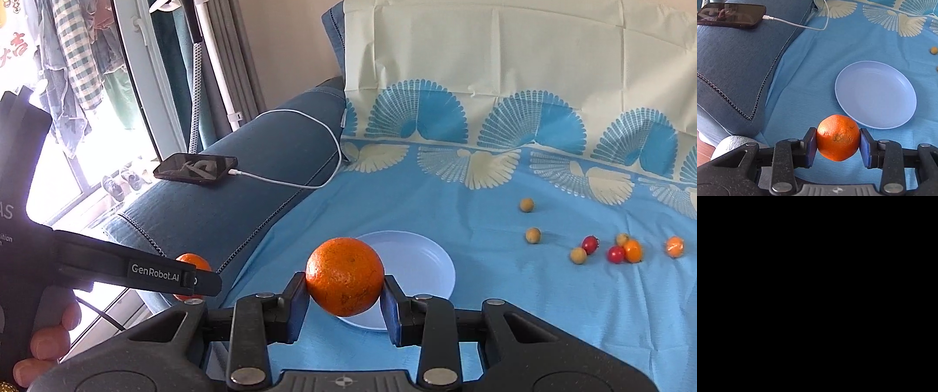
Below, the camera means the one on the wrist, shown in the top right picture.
Farther one, the pale blue plate near x=876, y=93 or the dark phone near x=730, y=15?
Answer:
The pale blue plate.
Based on this photo, what's the distance between the dark phone near x=730, y=15 and the pale blue plate near x=876, y=93 in centimeters? Roughly is fine. Say it as you would aloud.
Answer:
Thirty-eight centimetres.
How far is point x=888, y=52 from me, looking through this camera in centimeters? Roughly is fine. Say it as you would aloud.
Answer:
Fifty-four centimetres.
Point x=850, y=126 farther than point x=924, y=156 by in centimeters? Roughly is fine. Say it as you would aloud.
Answer:
Five centimetres.
how far between point x=762, y=113 and point x=928, y=42
Give it in centimeters. Roughly is fine. Say it as you would aloud.
Answer:
Fifty-nine centimetres.
